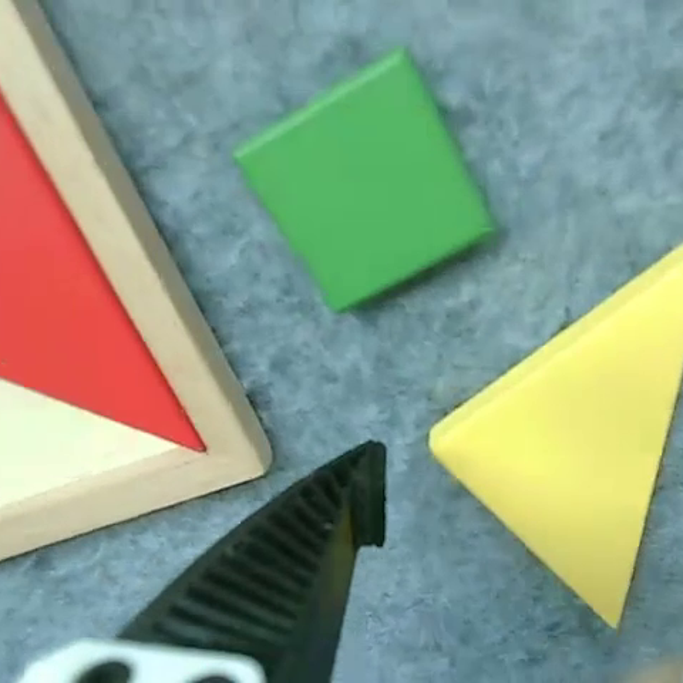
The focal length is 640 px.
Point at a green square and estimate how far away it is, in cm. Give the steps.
Position in the image: (362, 178)
Edges: (318, 99), (413, 273)
Apparent size = √((413 − 318)² + (273 − 99)²) = 198 px
Actual size ≈ 3.4 cm
Distance = focal length × actual size ÷ apparent size = 640 × 3.4 ÷ 198 = 11.0 cm
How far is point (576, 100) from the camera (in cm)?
11.7
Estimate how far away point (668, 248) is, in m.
0.127
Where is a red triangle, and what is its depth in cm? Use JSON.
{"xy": [43, 323], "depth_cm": 12.6}
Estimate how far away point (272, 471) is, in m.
0.150
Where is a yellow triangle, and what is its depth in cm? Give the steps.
Position in the image: (558, 447)
Edges: (487, 388), (666, 434)
Apparent size = √((666 − 487)² + (434 − 388)²) = 185 px
Actual size ≈ 3.8 cm
Distance = focal length × actual size ÷ apparent size = 640 × 3.8 ÷ 185 = 13.1 cm
